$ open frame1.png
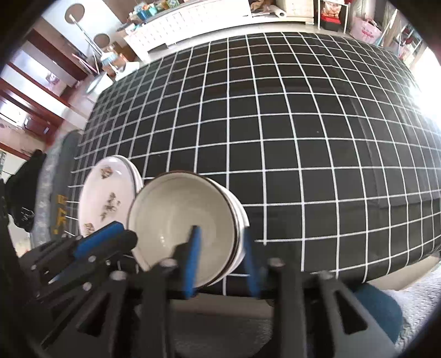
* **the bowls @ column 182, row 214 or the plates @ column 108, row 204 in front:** the bowls
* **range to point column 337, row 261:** 6.6 in
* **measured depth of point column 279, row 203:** 8.3 in
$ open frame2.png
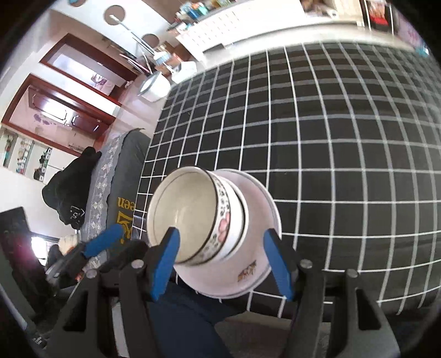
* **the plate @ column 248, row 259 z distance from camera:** 8.1 in
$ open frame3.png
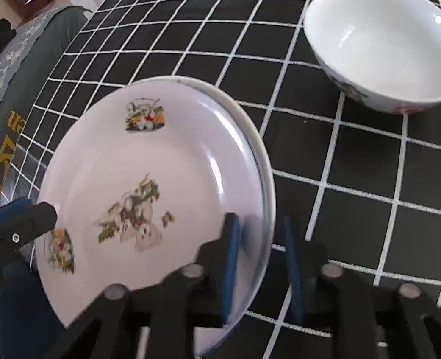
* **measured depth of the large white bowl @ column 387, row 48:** 5.7 in
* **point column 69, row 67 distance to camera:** 12.2 in
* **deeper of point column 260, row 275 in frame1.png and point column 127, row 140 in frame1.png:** point column 127, row 140 in frame1.png
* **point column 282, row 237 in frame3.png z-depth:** 6.2 in
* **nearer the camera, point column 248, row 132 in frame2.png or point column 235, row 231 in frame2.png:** point column 235, row 231 in frame2.png
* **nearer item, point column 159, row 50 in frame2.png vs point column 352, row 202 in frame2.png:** point column 352, row 202 in frame2.png
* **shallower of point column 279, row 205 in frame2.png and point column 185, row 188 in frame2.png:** point column 185, row 188 in frame2.png
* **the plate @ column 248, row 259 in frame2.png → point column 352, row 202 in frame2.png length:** 6.5 in
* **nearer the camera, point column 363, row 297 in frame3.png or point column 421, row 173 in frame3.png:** point column 363, row 297 in frame3.png
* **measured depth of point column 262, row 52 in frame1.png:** 11.3 in
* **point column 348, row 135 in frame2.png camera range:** 7.9 in
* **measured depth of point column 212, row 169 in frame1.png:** 9.8 in
